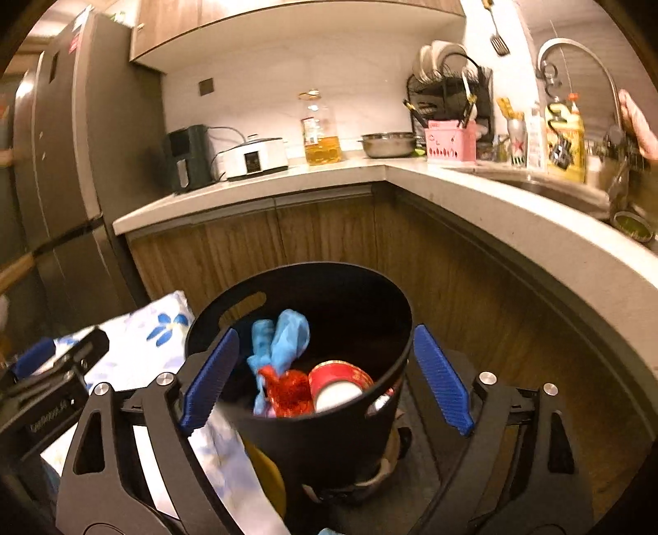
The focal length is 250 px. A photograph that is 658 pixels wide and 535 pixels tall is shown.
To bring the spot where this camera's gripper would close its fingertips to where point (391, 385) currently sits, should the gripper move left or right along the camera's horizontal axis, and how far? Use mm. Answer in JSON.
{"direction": "right", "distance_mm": 48}

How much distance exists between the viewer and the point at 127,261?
74.3 centimetres

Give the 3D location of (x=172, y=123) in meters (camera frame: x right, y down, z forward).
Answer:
(-0.830, -0.749, 1.016)

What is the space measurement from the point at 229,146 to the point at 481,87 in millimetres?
1206

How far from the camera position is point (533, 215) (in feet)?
0.56

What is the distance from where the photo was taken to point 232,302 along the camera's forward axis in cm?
29.9

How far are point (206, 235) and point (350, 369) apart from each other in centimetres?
67.1

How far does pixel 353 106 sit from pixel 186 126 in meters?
0.88

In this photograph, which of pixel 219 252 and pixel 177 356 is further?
pixel 219 252

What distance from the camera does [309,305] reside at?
13.68 inches

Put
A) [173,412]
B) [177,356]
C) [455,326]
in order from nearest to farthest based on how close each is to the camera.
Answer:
[173,412] < [177,356] < [455,326]

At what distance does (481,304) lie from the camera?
32.9 centimetres

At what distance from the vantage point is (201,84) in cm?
94.9

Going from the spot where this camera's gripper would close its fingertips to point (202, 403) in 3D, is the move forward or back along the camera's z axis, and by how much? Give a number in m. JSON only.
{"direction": "back", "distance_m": 0.063}

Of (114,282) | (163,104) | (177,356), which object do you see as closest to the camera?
(177,356)

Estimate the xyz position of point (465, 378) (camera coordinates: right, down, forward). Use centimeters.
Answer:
(4.9, 4.1, 7.2)

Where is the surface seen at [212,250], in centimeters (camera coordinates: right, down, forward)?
(-37.4, -3.7, 76.9)

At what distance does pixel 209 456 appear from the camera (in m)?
0.17

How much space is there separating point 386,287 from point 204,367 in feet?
0.73

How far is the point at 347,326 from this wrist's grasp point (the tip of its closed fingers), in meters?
0.22

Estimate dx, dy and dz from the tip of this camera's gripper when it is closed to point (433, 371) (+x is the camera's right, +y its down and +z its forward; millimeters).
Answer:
(42, 7, -42)

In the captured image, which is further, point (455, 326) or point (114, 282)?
point (114, 282)

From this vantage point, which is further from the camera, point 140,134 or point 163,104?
point 163,104

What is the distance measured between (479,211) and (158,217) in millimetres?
865

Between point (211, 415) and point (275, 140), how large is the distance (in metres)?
0.94

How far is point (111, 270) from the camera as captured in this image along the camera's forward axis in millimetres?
652

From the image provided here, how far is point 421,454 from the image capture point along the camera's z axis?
463mm
